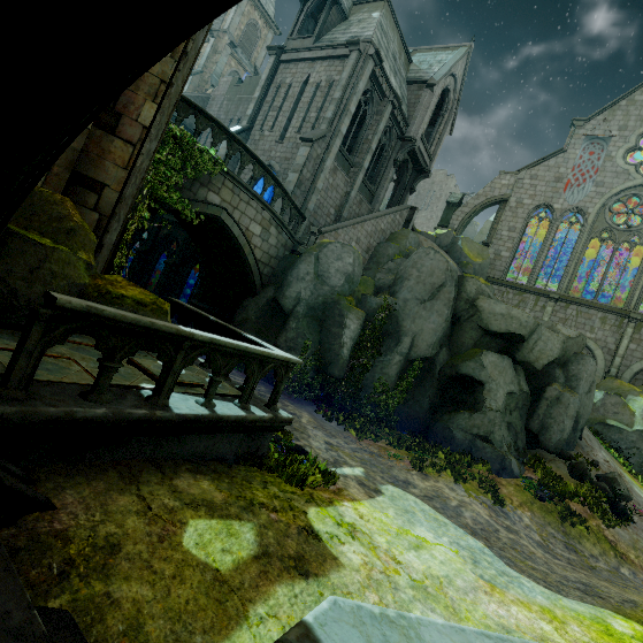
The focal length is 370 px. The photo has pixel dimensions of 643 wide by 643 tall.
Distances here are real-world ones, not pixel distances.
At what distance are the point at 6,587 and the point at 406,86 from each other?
32.3m

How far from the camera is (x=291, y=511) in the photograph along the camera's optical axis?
16.4 feet

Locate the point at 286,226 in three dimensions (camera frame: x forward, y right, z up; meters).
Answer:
(16.08, -1.45, 4.12)

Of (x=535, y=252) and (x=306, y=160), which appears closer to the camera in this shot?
(x=306, y=160)

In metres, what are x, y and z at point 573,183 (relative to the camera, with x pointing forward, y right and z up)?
(27.91, 19.69, 10.75)

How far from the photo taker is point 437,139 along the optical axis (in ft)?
95.0

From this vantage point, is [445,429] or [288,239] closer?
[445,429]

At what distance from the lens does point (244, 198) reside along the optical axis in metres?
14.1

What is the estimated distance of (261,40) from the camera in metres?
41.3

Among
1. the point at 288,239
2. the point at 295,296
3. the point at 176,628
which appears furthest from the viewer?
the point at 288,239

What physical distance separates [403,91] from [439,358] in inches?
818

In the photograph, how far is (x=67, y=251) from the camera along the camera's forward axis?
219 inches

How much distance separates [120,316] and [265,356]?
7.17ft

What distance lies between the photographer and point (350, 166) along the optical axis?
77.0ft

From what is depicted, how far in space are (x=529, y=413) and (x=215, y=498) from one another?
611 inches

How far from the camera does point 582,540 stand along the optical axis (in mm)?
10882

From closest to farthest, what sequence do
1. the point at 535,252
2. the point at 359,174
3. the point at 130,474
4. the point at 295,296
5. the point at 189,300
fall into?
the point at 130,474 → the point at 295,296 → the point at 189,300 → the point at 359,174 → the point at 535,252

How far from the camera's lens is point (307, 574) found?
3.94m

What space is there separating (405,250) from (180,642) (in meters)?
23.1

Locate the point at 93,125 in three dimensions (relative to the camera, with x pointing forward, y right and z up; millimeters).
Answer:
(7027, -4147, 3576)

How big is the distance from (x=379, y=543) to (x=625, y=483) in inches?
583

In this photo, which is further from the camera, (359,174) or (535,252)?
(535,252)

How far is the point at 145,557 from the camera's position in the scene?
10.2ft
